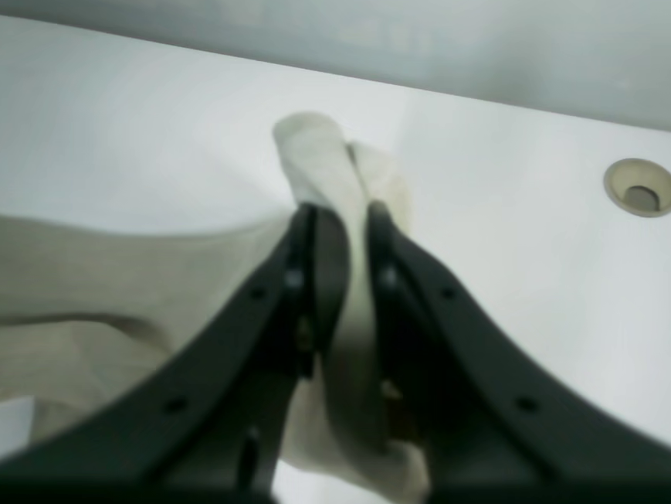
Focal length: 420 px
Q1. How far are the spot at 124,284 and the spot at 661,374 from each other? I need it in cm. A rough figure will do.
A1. Somewhere around 45 cm.

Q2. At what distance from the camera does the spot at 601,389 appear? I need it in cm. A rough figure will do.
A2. That's 33 cm.

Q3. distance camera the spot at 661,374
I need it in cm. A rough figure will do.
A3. Its depth is about 33 cm.

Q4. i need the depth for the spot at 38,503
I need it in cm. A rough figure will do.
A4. Maybe 4 cm.

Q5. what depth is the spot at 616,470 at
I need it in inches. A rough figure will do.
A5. The depth is 2 in.

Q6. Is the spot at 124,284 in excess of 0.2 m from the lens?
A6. Yes

